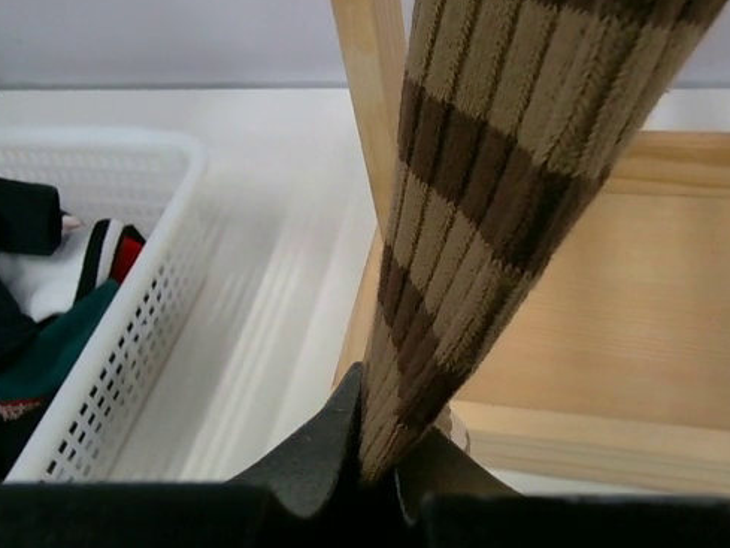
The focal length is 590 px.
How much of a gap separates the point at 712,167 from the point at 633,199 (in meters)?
0.054

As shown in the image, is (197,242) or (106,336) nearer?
(106,336)

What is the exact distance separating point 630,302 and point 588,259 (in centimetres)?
4.3

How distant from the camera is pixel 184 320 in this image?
1.389ft

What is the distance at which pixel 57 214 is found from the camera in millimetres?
370

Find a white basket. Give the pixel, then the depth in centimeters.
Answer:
(120, 306), 30.8 centimeters

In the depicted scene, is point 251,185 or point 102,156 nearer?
point 102,156

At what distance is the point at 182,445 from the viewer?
1.204 ft

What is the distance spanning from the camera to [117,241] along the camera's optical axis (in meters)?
0.389

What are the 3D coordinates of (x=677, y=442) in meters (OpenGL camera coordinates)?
(0.146, -0.079, -0.264)

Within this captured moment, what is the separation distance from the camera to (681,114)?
479 millimetres

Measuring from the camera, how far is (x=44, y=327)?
0.346m

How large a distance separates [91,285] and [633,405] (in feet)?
1.088

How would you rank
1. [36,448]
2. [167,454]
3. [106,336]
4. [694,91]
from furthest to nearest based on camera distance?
[694,91]
[167,454]
[106,336]
[36,448]

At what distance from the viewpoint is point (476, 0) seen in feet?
0.201

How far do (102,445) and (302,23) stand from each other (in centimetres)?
42.4

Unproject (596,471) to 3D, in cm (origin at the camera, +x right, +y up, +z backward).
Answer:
(11.9, -10.2, -29.2)

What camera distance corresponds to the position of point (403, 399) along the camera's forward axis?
0.085 m
